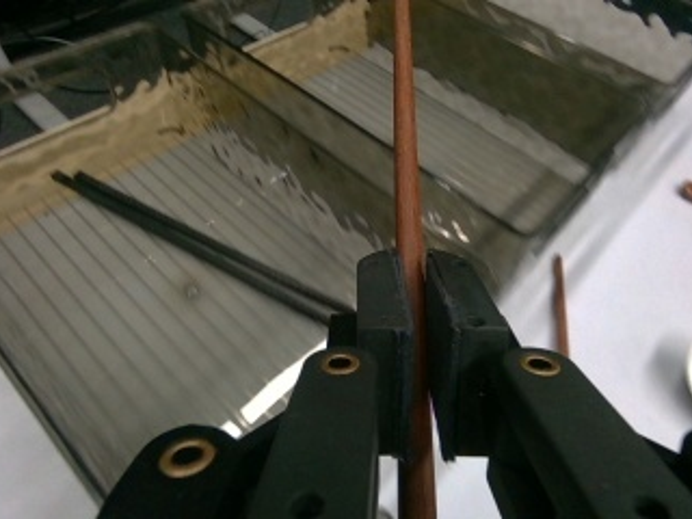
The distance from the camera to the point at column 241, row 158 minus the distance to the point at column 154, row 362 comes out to 6 cm.
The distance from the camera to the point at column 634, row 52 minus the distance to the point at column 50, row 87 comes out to 15 cm.
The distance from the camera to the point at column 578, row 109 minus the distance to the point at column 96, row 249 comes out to 5 cm.
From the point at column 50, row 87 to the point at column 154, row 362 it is 16 cm.
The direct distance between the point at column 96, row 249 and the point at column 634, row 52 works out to 47 cm.
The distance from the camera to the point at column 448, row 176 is 33 cm.
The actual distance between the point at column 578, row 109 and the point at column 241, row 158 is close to 24 cm.
